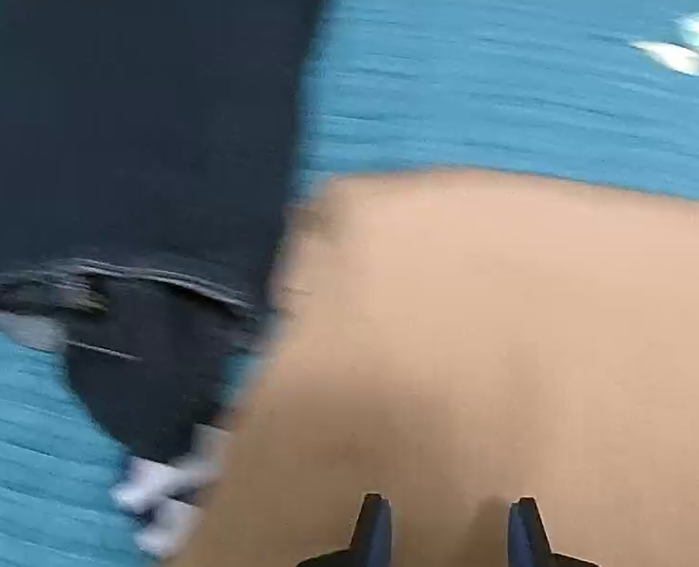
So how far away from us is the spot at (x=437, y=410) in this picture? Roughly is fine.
16 cm
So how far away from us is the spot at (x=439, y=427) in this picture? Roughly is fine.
15 cm
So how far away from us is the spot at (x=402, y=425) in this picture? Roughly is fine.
16 cm
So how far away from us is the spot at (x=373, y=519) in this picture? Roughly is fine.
11 cm
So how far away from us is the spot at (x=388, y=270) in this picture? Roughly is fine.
18 cm
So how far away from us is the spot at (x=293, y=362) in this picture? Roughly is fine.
17 cm
